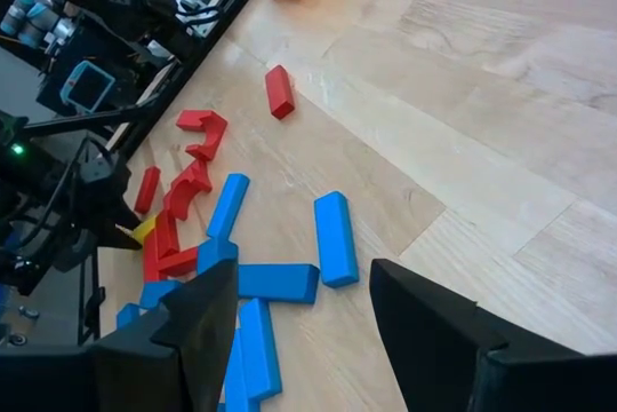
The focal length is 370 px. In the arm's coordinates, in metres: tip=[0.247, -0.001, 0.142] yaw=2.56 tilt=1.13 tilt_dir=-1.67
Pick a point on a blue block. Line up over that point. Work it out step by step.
Blue block: at (335, 240)
Where the gripper would land: (487, 350)
Gap right in the picture ≈ -0.080 m
Gap up in the picture ≈ 0.089 m
Picture right, in the arm's axes = (cos(yaw), sin(yaw)) = (cos(2.56), sin(2.56)) = (-0.836, 0.549)
Picture up, in the arm's axes = (-sin(yaw), cos(yaw)) = (-0.549, -0.836)
Move = gap right × picture right + gap up × picture up = -0.080 × (-0.836, 0.549) + 0.089 × (-0.549, -0.836) = (0.018, -0.118) m
New position = tip + move = (0.247, -0.001) + (0.018, -0.118) = (0.265, -0.119) m
Distance to move = √(0.018² + (-0.118)²) = 0.119 m
Lined up to begin with (within 0.02 m)? 0.119 ≥ 0.02, so no
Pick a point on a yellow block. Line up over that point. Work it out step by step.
Yellow block: at (145, 228)
Where the gripper would land: (487, 350)
Gap right in the picture ≈ -0.376 m
Gap up in the picture ≈ 0.208 m
Picture right, in the arm's axes = (cos(yaw), sin(yaw)) = (cos(2.56), sin(2.56)) = (-0.836, 0.549)
Picture up, in the arm's axes = (-sin(yaw), cos(yaw)) = (-0.549, -0.836)
Move = gap right × picture right + gap up × picture up = -0.376 × (-0.836, 0.549) + 0.208 × (-0.549, -0.836) = (0.200, -0.380) m
New position = tip + move = (0.247, -0.001) + (0.200, -0.380) = (0.447, -0.381) m
Distance to move = √(0.200² + (-0.380)²) = 0.429 m
Lined up to begin with (within 0.02 m)? 0.429 ≥ 0.02, so no
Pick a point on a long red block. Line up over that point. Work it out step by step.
Long red block: at (177, 263)
Where the gripper would land: (487, 350)
Gap right in the picture ≈ -0.275 m
Gap up in the picture ≈ 0.124 m
Picture right, in the arm's axes = (cos(yaw), sin(yaw)) = (cos(2.56), sin(2.56)) = (-0.836, 0.549)
Picture up, in the arm's axes = (-sin(yaw), cos(yaw)) = (-0.549, -0.836)
Move = gap right × picture right + gap up × picture up = -0.275 × (-0.836, 0.549) + 0.124 × (-0.549, -0.836) = (0.162, -0.255) m
New position = tip + move = (0.247, -0.001) + (0.162, -0.255) = (0.409, -0.256) m
Distance to move = √(0.162² + (-0.255)²) = 0.302 m
Lined up to begin with (within 0.02 m)? 0.302 ≥ 0.02, so no
